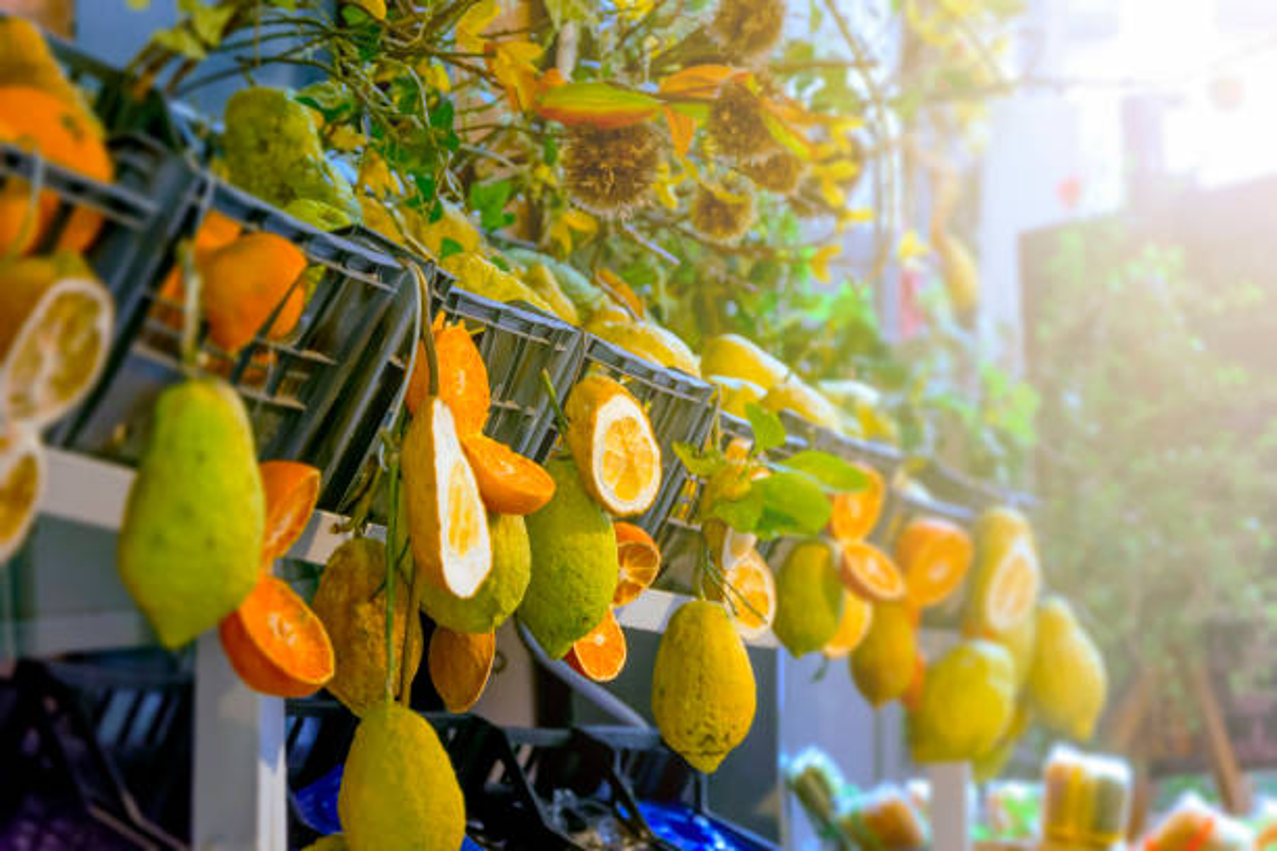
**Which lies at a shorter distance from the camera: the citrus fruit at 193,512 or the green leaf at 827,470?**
the citrus fruit

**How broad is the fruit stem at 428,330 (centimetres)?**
0.7 centimetres

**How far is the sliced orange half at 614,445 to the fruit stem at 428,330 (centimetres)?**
23.6 centimetres

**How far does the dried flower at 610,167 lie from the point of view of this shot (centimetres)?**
142.5 centimetres

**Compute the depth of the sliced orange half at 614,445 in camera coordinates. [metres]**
1.330 metres

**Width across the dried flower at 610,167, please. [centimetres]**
7.2 centimetres

